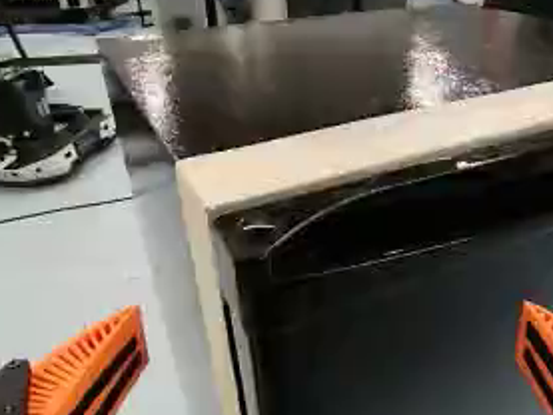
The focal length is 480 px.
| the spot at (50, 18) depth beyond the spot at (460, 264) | 181.9 inches |
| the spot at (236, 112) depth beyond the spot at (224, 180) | 2.7 inches |
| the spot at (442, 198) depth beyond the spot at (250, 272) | 1.2 inches |
